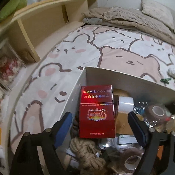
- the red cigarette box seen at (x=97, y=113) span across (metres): 0.055
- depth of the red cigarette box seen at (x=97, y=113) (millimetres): 125
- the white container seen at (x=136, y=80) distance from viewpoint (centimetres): 14.8
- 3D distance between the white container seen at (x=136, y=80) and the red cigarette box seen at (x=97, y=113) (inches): 3.7
